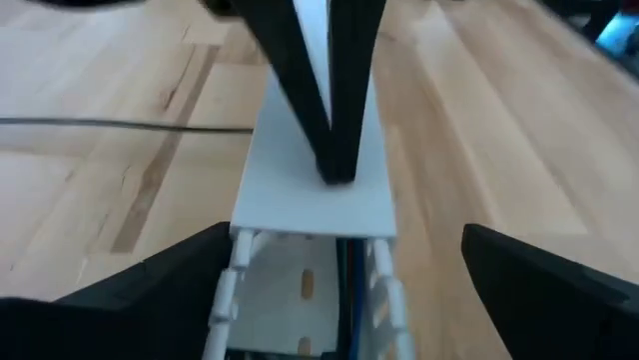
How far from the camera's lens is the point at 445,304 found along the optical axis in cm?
14.5

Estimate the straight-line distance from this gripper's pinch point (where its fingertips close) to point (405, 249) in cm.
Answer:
6.4

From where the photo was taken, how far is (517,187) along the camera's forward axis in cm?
20.0

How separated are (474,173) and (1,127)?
0.291 metres

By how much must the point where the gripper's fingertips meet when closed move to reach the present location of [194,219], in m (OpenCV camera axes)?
(-0.073, -0.001, 0.050)

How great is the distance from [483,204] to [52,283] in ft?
0.708

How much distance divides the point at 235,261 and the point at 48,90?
0.743 ft

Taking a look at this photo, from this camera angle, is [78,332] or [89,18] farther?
[89,18]

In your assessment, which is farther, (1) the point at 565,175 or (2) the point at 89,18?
(2) the point at 89,18

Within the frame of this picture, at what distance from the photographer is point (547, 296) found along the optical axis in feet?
0.237

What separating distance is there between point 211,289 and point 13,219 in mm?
133

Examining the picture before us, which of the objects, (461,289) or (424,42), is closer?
(461,289)

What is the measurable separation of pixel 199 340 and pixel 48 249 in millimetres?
110

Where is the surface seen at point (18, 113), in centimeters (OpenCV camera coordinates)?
(-19.2, -4.4, 20.2)

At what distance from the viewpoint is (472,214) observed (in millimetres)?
182

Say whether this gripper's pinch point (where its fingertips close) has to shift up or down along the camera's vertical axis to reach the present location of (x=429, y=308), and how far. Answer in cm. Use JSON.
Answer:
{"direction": "down", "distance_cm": 3.7}

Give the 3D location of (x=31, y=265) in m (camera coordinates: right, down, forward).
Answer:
(-0.125, 0.036, 0.138)

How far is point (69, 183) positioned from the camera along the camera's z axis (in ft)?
0.555

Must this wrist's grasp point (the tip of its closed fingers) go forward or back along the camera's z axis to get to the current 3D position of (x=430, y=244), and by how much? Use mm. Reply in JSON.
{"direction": "forward", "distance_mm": 56}

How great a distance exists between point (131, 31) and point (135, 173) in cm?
19.4

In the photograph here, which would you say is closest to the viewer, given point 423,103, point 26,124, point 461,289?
point 461,289

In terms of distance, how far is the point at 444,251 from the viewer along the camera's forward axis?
16.4 cm

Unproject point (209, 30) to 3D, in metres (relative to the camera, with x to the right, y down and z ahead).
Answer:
(-0.109, -0.147, 0.310)

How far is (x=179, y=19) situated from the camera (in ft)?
1.056

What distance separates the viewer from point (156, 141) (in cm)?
19.3

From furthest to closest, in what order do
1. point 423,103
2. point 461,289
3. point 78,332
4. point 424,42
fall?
point 424,42, point 423,103, point 461,289, point 78,332

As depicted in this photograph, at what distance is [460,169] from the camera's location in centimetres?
20.5
